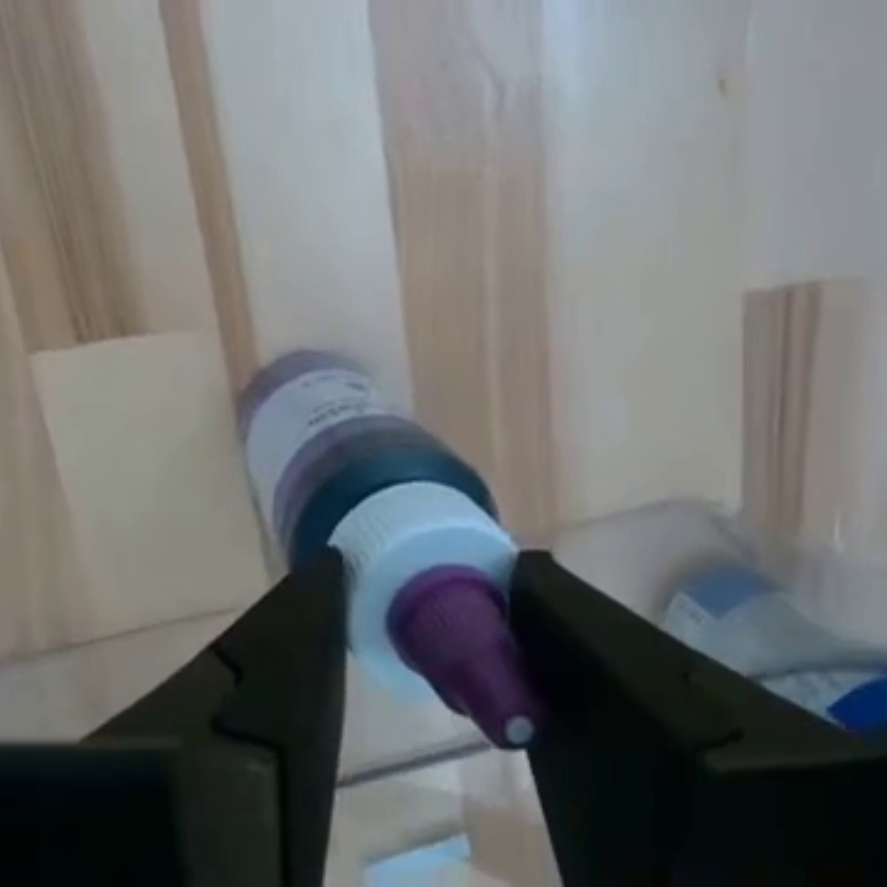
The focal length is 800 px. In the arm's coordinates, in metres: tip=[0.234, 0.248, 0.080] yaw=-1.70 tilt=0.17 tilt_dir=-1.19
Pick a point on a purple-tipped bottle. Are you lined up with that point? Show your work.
Purple-tipped bottle: at (365, 503)
Going straight down, the gripper lands at: (430, 581)
Gap right in the picture ~ -0.008 m
Gap up in the picture ~ 0.010 m
Picture right, in the arm's axes = (cos(yaw), sin(yaw)) = (cos(-1.70), sin(-1.70)) = (-0.129, -0.992)
Picture up, in the arm's axes = (-sin(yaw), cos(yaw)) = (0.992, -0.129)
Move = gap right * picture right + gap up * picture up = -0.008 * (-0.129, -0.992) + 0.010 * (0.992, -0.129) = (0.011, 0.007) m
New position = tip + move = (0.234, 0.248) + (0.011, 0.007) = (0.245, 0.255) m
Length of the move = sqrt(0.011**2 + 0.007**2) = 0.013 m
Lined up (within 0.02 m)? 0.013 < 0.02, so yes
